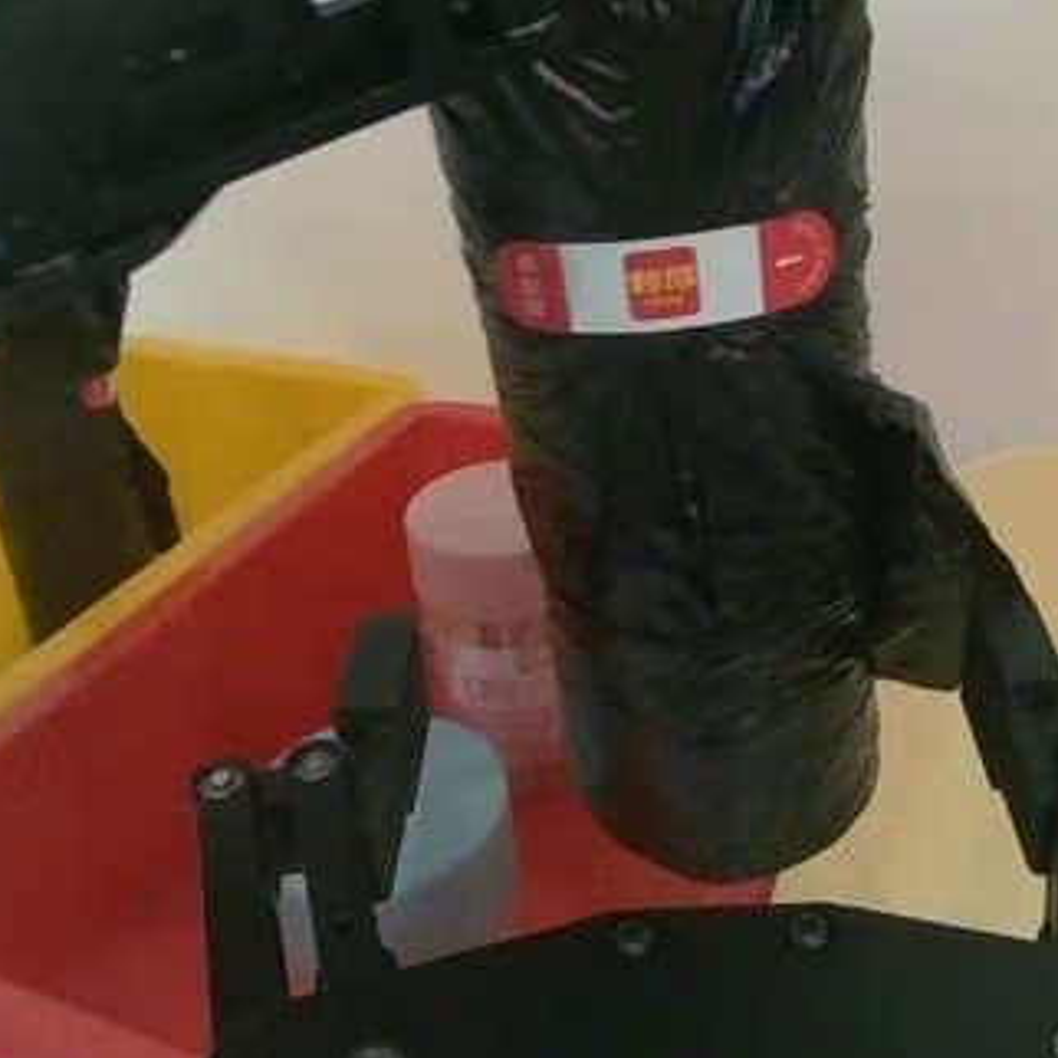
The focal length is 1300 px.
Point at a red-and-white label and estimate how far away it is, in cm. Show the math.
Location: (662, 274)
Edges: (502, 296), (835, 260)
Span in pixels = √((835 - 502)² + (296 - 260)²) = 335 px
Real span ≈ 3.6 cm
Distance = focal length × real span / span in pixels = 1300 × 3.6 / 335 = 14.0 cm
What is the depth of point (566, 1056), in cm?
10.3
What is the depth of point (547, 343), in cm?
14.1
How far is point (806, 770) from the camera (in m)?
0.170
